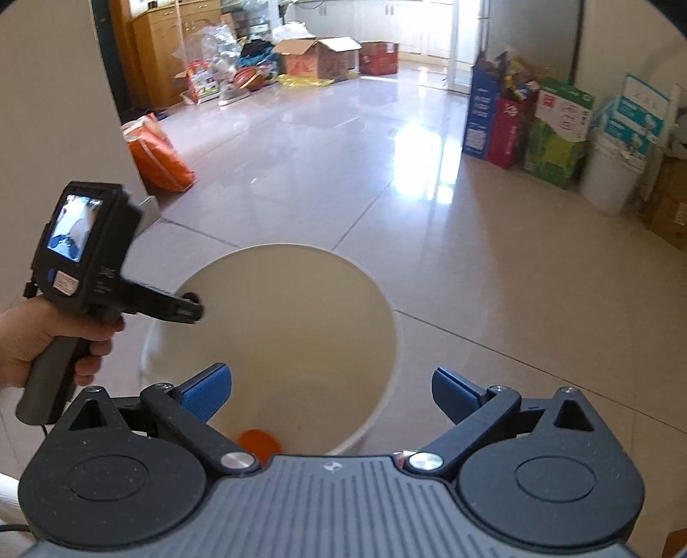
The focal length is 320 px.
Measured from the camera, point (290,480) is 5.3 cm away.
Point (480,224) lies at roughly 77.5 cm from the camera.
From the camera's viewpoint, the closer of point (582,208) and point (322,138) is point (582,208).
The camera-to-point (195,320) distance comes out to 31.8 cm.
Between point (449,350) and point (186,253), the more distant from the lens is point (186,253).
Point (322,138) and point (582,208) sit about 102.5 cm from each other.
